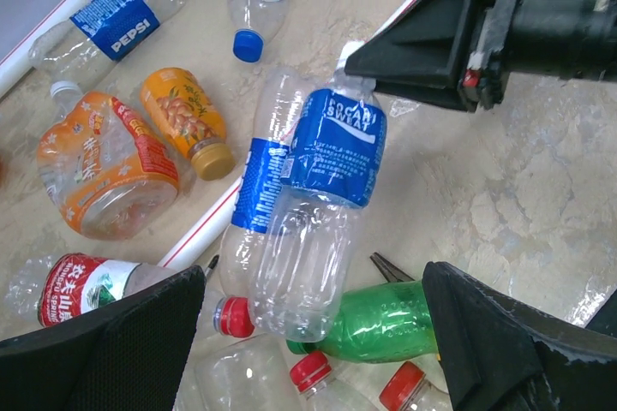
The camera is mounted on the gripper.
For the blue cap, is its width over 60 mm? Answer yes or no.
no
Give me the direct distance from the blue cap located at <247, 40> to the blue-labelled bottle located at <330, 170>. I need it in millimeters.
237
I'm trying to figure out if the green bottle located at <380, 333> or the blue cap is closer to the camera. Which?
green bottle
